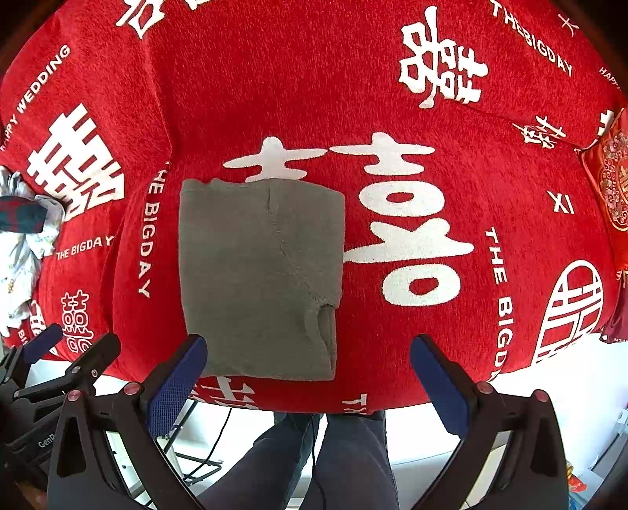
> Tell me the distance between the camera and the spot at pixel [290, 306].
28.0 cm
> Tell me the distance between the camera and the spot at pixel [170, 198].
39.8 cm
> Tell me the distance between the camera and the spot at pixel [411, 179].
34.7 cm
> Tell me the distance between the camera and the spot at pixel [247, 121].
36.5 cm
